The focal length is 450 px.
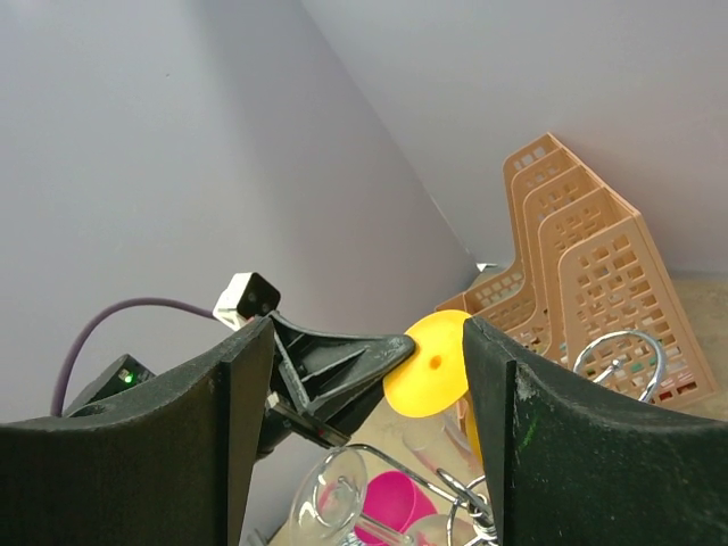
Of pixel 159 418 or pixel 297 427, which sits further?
pixel 297 427

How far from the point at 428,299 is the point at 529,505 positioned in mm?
930

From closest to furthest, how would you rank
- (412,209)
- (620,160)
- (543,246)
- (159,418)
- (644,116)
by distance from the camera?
1. (159,418)
2. (543,246)
3. (644,116)
4. (620,160)
5. (412,209)

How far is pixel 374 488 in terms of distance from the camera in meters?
0.515

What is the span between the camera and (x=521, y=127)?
2.368ft

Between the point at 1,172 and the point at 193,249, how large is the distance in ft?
0.919

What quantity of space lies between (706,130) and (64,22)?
2.961 feet

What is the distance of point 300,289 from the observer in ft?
2.811

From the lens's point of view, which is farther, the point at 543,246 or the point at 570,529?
the point at 543,246

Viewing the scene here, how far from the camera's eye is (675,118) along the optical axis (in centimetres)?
55.9

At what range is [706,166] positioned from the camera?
573 mm

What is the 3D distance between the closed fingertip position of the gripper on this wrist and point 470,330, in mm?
34

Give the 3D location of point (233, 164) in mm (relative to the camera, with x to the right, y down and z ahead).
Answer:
(-244, -203, 789)

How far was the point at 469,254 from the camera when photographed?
1071 millimetres

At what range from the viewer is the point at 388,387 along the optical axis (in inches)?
11.25

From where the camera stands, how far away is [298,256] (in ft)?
2.797

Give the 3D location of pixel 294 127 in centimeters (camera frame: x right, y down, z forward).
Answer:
(-14.7, -28.6, 84.3)

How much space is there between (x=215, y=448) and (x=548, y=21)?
26.18 inches

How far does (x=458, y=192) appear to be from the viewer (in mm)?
938

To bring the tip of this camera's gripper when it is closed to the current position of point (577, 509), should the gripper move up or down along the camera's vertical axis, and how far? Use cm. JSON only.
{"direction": "down", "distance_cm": 2.0}

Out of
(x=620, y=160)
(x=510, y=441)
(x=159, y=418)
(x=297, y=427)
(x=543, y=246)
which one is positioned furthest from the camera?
(x=620, y=160)

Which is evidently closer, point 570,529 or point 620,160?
point 570,529

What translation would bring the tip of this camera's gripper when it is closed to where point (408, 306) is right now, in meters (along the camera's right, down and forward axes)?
(0.083, 0.045, 0.835)

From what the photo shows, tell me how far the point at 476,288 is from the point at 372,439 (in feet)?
1.120

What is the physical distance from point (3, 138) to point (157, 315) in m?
0.331

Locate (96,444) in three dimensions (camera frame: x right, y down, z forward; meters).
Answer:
(-0.034, 0.020, 0.054)

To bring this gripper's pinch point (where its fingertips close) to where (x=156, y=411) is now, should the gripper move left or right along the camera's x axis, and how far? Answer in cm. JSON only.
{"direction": "left", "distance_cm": 3.5}
